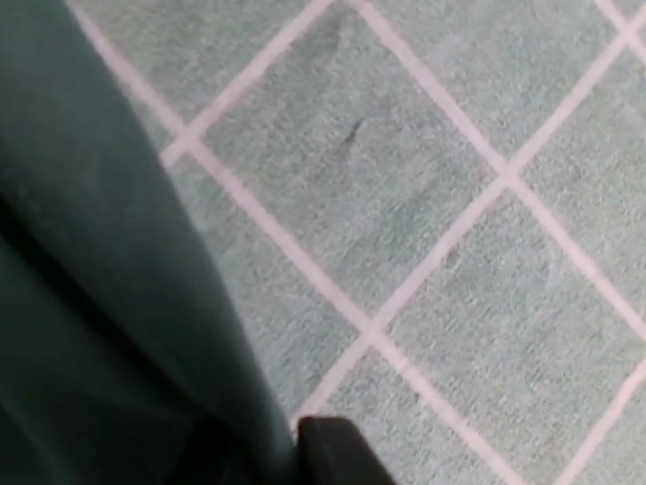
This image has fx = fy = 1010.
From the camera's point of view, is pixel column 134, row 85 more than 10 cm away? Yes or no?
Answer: Yes
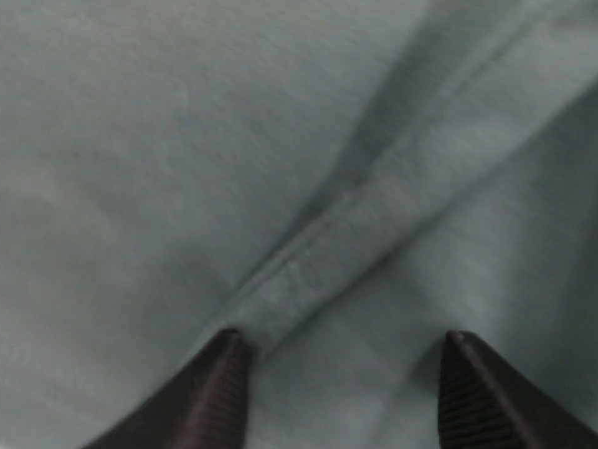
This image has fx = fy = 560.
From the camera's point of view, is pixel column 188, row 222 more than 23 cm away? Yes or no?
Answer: No
